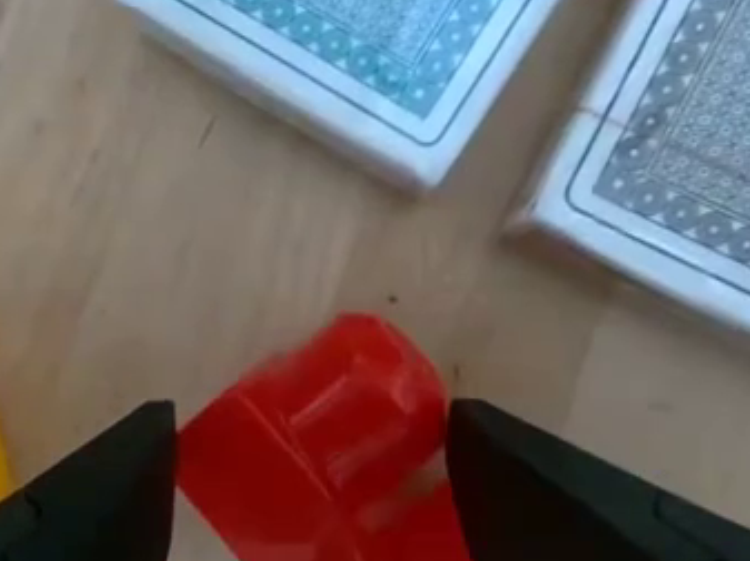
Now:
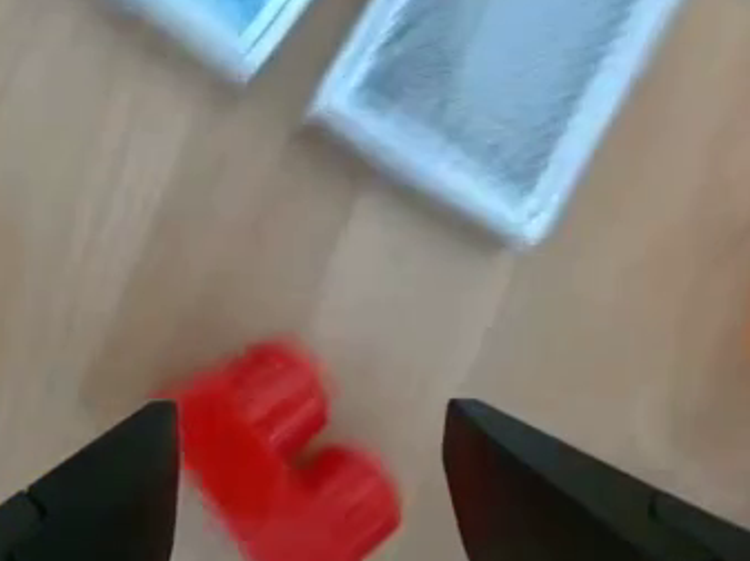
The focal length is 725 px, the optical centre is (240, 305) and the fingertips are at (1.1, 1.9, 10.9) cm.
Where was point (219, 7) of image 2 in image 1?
[384, 95]
